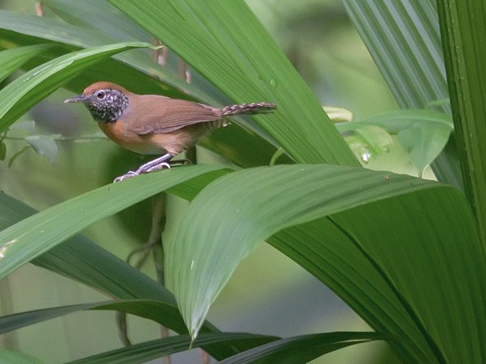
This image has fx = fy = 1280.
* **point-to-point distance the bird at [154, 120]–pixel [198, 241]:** 259 mm
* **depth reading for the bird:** 762 mm
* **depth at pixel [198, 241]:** 505 mm
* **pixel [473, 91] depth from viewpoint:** 561 mm
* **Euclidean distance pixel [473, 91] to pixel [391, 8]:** 201 mm
